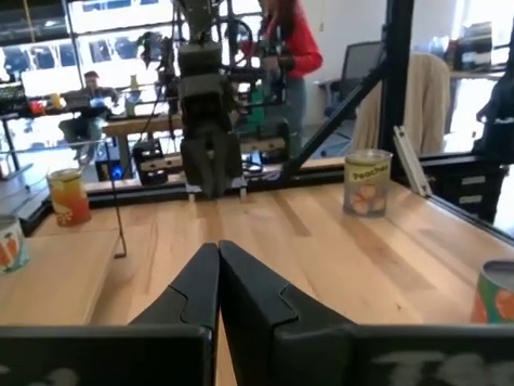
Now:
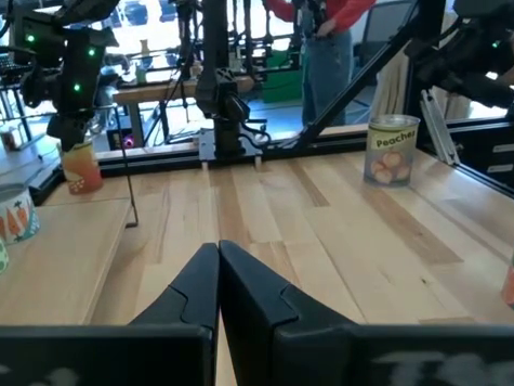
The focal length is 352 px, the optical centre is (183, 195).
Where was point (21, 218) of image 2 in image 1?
[10, 249]
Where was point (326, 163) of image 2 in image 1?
[308, 194]
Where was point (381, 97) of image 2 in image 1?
[361, 130]
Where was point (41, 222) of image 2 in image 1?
[30, 254]
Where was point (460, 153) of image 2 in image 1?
[432, 185]
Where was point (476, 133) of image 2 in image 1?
[446, 167]
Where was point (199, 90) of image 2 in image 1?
[186, 125]
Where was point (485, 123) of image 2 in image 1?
[453, 157]
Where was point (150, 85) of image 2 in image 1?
[139, 117]
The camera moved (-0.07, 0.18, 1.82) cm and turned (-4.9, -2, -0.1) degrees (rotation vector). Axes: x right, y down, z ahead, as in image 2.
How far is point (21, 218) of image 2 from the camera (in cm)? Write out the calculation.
Same point in image 1: (10, 249)
Lens distortion: small
With the camera's turn undone = (10, 249) rotated by (4.9, 2, 0.1) degrees = (26, 218)
Parallax in x = 26 - 21 = 5 px, too small to triangulate
Depth by eye ≈ 42.8 cm
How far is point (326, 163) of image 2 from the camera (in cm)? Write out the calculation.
Same point in image 1: (308, 194)
Lens distortion: small
With the camera's turn undone = (308, 194) rotated by (4.9, 2, 0.1) degrees = (323, 164)
Parallax in x = 323 - 326 = -3 px, too small to triangulate
Depth by eye ≈ 66.0 cm
